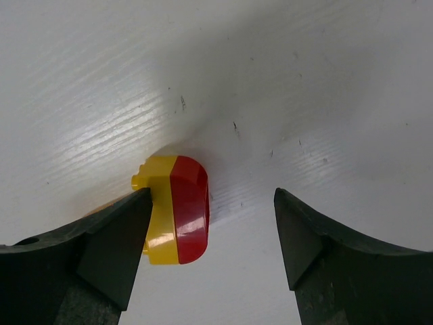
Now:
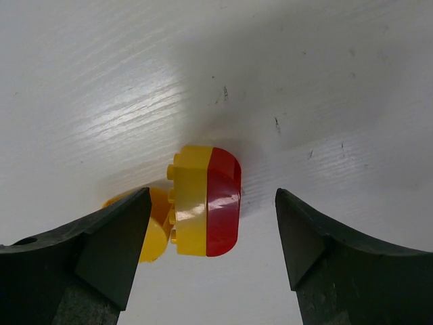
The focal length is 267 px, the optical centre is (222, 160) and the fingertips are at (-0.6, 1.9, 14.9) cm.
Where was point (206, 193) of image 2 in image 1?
[172, 201]
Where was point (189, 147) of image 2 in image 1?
[154, 157]
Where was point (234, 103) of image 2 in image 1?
[192, 112]
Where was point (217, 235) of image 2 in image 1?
[188, 242]
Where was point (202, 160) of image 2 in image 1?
[168, 168]
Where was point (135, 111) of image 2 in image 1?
[97, 127]
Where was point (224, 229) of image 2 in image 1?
[194, 235]
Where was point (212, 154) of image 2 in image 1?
[177, 162]
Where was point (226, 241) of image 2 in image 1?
[197, 246]
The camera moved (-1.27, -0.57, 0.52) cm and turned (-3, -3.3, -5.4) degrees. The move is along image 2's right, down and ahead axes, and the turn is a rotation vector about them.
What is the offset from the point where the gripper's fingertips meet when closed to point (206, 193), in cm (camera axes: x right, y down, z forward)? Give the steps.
Same point in image 1: (172, 201)
Lens distortion: small
Corrected for the turn = (172, 201) rotated by (3, 3.3, 5.4) degrees = (185, 182)
Shift in x = 185 − 206 = -21 px
Pixels from centre = 185 − 222 = -37 px
Depth = (focal length × move right − pixels from centre × move ahead) / shift = (267 × (-1.27) − (-37) × 0.52) / (-21) = (-339.09 − (-19.24)) / (-21) = -319.85 / (-21) = 15.2 cm
Right of the camera = (x − centre x) × depth / focal length = (206 − 222) × 15.2 / 267 = -0.9 cm
Down from the camera = (y − centre y) × depth / focal length = (193 − 160) × 15.2 / 267 = 1.9 cm
From the fingertips = (right, down, depth) − fingertips = (-0.9, 1.9, 15.2) − (-0.6, 1.9, 14.9) = (-0.3, 0.0, 0.3) cm
Between the fingers? yes
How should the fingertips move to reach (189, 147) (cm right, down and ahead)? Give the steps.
Same point in image 1: (154, 157)
Lens distortion: small
Corrected for the turn = (154, 157) rotated by (3, 3.3, 5.4) degrees = (171, 138)
Shift in x = 171 − 189 = -18 px
Pixels from centre = 171 − 222 = -51 px
Depth = (focal length × move right − pixels from centre × move ahead) / shift = (267 × (-1.27) − (-51) × 0.52) / (-18) = (-339.09 − (-26.52)) / (-18) = -312.57 / (-18) = 17.4 cm
Right of the camera = (x − centre x) × depth / focal length = (189 − 222) × 17.4 / 267 = -2.2 cm
Down from the camera = (y − centre y) × depth / focal length = (147 − 160) × 17.4 / 267 = -0.8 cm
From the fingertips = (right, down, depth) − fingertips = (-2.2, -0.8, 17.4) − (-0.6, 1.9, 14.9) = (-1.6, -2.7, 2.5) cm
Between the fingers? no
